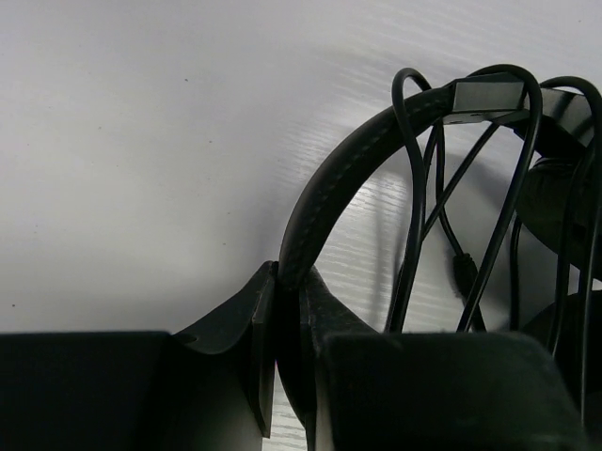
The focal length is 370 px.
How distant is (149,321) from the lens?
0.538 feet

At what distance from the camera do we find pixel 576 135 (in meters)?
0.122

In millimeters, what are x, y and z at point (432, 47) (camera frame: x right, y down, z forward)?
(65, -93, 186)

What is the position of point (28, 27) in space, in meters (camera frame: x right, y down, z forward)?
(-0.121, -0.090, 0.161)

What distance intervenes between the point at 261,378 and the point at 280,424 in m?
0.110

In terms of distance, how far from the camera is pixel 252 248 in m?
0.171

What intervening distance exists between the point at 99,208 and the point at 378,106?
5.47 inches

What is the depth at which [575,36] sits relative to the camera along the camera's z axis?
0.197 m

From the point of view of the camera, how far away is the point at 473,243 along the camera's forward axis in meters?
0.185

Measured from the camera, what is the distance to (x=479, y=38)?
189 mm

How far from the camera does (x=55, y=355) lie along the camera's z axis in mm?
33

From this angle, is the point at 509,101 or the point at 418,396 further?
the point at 509,101

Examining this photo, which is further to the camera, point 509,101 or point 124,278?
point 124,278

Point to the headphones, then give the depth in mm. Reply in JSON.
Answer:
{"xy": [329, 188], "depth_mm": 111}

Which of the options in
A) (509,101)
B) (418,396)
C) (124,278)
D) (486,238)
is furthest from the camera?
(486,238)

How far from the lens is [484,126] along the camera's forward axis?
188 mm

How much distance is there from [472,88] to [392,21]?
9.5cm

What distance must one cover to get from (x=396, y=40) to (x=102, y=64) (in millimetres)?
140
